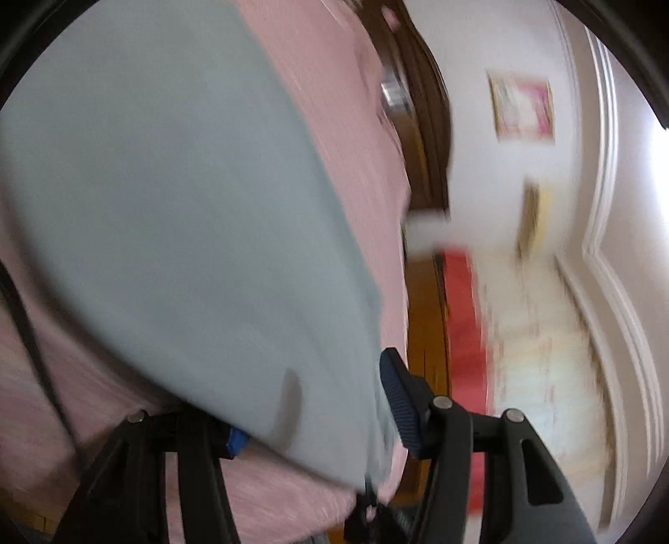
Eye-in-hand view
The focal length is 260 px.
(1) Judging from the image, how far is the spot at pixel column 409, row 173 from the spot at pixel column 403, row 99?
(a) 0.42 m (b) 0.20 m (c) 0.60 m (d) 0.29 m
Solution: (c)
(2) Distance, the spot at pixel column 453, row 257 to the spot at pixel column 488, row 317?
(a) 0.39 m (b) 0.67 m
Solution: (b)
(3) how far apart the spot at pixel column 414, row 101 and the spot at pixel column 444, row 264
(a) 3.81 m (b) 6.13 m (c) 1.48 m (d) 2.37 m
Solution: (c)
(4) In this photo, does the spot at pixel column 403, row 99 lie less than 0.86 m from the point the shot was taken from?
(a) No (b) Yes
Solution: (a)
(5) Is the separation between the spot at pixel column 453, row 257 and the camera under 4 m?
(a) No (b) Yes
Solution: (b)
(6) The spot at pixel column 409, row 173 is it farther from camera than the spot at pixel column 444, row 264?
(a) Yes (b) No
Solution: (b)
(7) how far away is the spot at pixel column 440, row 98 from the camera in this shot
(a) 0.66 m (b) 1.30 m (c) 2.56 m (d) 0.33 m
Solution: (b)
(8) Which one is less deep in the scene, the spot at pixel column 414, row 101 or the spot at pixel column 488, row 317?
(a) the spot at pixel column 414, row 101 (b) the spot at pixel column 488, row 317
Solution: (a)
